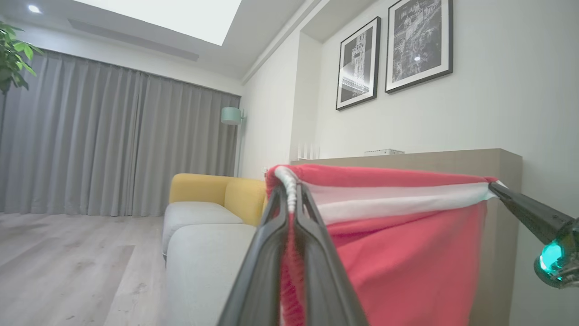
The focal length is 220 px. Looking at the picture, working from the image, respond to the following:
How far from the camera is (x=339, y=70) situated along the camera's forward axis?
6.551 feet

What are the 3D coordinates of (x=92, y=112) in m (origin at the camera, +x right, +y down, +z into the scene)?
(-2.642, -0.815, 2.854)

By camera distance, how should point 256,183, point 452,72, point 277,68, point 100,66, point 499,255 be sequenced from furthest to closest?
point 100,66 → point 277,68 → point 256,183 → point 452,72 → point 499,255

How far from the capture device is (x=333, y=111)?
2.05 meters

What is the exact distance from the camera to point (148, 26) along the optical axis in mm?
2587

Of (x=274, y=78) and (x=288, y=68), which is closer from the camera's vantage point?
(x=288, y=68)

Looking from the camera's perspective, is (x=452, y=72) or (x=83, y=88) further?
(x=83, y=88)

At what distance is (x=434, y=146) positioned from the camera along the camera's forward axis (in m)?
1.23

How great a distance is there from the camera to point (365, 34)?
5.713 ft

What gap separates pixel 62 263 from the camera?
1.43 m

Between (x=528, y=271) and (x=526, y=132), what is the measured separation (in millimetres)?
557

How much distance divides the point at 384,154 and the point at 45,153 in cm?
384.0

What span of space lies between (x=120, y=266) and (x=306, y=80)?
2203 millimetres

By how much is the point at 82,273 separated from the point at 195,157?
2.33m

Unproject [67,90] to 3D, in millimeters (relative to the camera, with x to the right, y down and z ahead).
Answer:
(-2888, -1078, 2715)

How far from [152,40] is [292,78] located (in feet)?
7.01

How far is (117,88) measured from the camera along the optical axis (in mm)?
2997

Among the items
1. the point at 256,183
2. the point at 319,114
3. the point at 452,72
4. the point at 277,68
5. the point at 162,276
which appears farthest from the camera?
the point at 277,68

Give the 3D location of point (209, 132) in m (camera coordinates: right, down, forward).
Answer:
(-1.313, -0.670, 3.613)

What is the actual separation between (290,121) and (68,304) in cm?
195.0

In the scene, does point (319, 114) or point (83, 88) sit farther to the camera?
point (83, 88)

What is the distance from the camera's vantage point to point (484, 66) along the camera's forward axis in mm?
1038

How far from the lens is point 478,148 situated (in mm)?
1036
